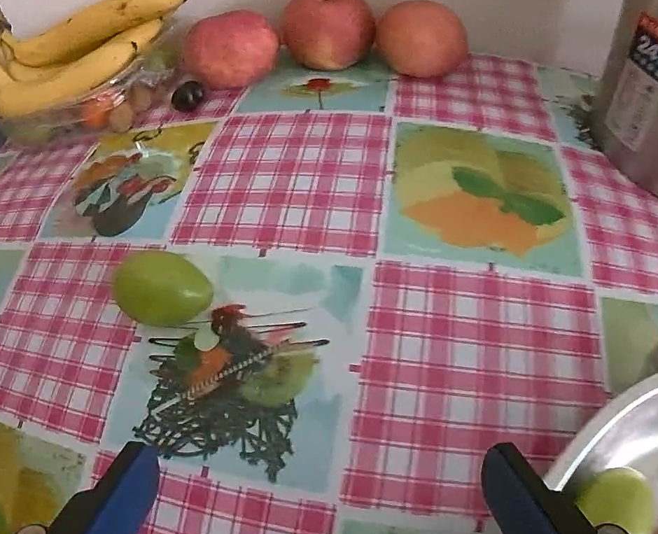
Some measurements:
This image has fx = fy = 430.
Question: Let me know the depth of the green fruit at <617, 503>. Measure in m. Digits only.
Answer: 0.116

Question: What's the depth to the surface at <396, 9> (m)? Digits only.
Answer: 0.294

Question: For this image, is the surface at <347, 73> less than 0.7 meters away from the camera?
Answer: Yes.

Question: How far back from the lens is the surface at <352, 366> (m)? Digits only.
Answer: 0.192

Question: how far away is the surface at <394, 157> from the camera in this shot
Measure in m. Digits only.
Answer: 0.264

